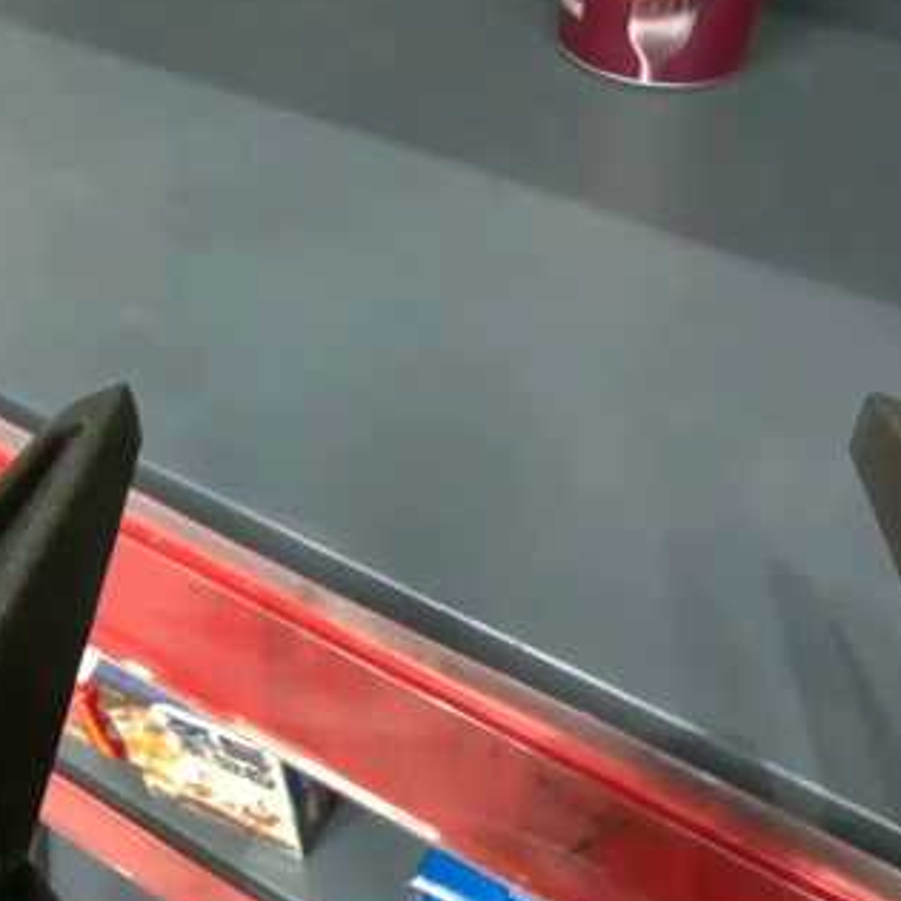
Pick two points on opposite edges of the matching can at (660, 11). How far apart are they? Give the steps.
Real span ≈ 7.1 cm
Edges: (562, 11), (759, 11)
Span in pixels = 759 - 562 = 197 px
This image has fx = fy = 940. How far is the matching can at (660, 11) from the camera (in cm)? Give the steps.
Distance = focal length × real span / span in pixels = 940 × 7.1 / 197 = 33.9 cm
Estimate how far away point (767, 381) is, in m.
0.24
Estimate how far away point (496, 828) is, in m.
0.18
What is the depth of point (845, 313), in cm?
25.8
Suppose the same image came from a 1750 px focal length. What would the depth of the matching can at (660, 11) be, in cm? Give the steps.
Distance = focal length × real span / span in pixels = 1750 × 7.1 / 197 = 63.1 cm
